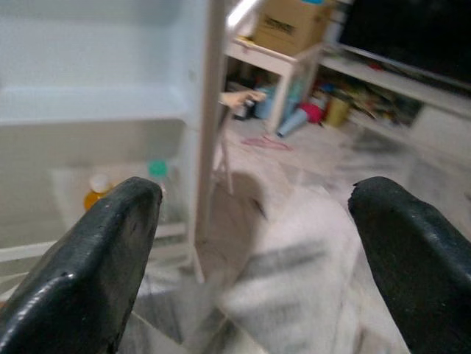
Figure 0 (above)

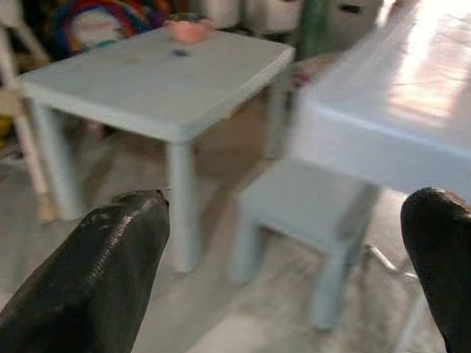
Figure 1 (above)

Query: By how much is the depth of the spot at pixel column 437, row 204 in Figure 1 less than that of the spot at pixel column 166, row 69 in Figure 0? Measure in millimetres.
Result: 325
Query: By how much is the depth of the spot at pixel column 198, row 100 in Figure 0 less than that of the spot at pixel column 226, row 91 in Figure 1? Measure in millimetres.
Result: 622
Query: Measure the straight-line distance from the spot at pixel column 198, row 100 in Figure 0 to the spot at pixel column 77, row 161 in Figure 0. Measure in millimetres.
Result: 227
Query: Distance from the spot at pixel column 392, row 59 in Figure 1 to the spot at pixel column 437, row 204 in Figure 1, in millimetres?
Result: 349
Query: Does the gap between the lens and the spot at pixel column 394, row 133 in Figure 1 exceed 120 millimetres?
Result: yes
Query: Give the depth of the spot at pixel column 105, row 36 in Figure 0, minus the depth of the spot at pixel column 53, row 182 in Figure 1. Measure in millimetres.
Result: -756
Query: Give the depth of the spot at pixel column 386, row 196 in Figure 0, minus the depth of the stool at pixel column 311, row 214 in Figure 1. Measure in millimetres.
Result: -801
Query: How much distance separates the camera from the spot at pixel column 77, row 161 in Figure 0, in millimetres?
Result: 462
